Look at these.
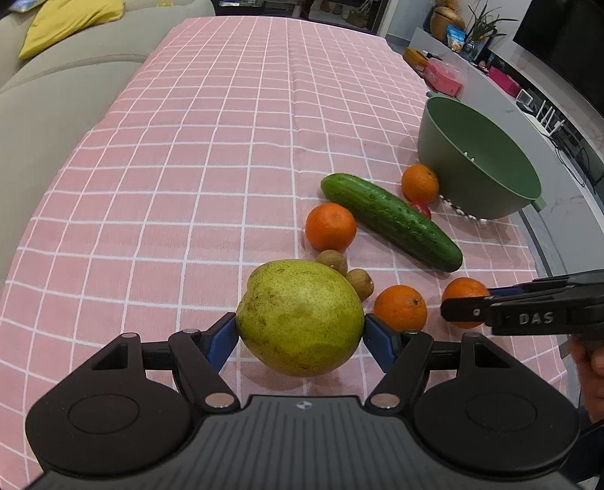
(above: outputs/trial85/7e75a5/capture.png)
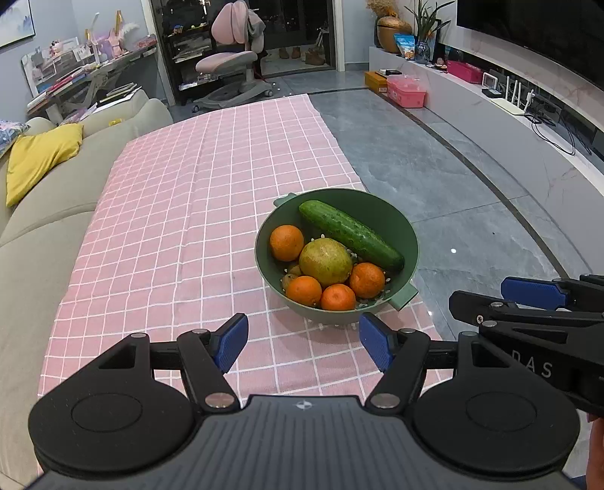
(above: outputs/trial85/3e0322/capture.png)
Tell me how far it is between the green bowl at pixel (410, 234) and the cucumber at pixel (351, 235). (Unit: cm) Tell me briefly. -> Estimated: 7.6 centimeters.
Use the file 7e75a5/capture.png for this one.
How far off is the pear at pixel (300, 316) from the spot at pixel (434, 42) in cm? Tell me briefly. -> About 273.9 centimeters apart.
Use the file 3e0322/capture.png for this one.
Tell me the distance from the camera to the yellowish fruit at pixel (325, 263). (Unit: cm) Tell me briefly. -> That's 34.3 centimeters.
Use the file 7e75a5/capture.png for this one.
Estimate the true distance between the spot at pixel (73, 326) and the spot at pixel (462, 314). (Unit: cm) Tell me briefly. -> Estimated: 30.6 centimeters.
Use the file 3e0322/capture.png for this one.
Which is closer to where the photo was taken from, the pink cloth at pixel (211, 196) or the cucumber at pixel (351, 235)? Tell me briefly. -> Should be the cucumber.
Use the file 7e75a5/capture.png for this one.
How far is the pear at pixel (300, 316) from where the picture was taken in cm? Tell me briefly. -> Depth: 11.9 centimeters.
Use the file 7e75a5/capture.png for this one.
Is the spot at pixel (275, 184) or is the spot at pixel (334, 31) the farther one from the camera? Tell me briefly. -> Probably the spot at pixel (334, 31).
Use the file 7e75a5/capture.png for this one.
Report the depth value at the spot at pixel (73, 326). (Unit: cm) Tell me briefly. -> It's about 17.0 centimeters away.
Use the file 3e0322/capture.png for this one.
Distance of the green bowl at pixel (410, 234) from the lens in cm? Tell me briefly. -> About 34.0 centimeters from the camera.
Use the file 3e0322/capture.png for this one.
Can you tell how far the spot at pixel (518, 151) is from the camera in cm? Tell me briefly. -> The camera is 107.8 centimeters from the spot at pixel (518, 151).
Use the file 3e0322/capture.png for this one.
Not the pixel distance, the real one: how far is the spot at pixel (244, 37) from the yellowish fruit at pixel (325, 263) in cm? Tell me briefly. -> Best guess: 213.5 centimeters.
